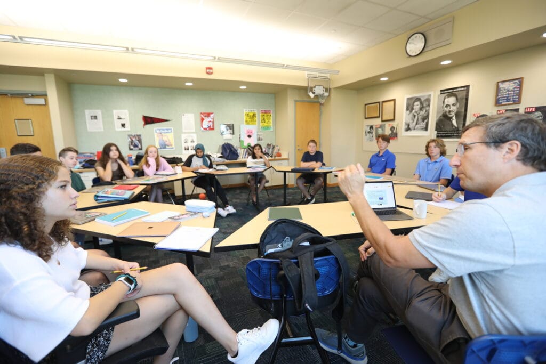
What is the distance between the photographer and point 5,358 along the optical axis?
2.44 ft

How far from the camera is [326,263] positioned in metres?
1.16

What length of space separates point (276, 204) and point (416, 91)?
358 centimetres

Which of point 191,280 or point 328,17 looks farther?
point 328,17

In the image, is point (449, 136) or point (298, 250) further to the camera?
point (449, 136)

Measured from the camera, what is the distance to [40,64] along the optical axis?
12.8 ft

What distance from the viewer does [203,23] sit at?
3771 millimetres

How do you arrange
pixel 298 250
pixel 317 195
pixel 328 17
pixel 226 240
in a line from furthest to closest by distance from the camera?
1. pixel 317 195
2. pixel 328 17
3. pixel 226 240
4. pixel 298 250

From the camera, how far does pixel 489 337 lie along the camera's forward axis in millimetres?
647

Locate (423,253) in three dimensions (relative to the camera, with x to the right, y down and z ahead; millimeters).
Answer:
(538, 257, 880)

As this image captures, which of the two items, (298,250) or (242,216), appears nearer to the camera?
(298,250)

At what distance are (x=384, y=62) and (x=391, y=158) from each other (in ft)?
6.57

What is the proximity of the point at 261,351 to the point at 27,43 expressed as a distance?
5.39 metres

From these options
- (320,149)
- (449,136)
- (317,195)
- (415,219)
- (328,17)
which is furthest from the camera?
(320,149)

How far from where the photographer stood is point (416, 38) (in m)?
4.06

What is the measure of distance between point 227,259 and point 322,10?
142 inches

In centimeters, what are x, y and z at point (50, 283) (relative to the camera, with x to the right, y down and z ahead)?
(-72, 33, 80)

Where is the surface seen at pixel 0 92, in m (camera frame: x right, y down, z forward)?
(-4.78, -1.56, 4.32)

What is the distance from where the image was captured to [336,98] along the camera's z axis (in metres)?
6.17

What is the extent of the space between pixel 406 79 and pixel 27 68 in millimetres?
6791

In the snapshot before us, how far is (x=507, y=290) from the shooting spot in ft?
2.52

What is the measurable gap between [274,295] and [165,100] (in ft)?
18.5

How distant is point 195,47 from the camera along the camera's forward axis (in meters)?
4.77
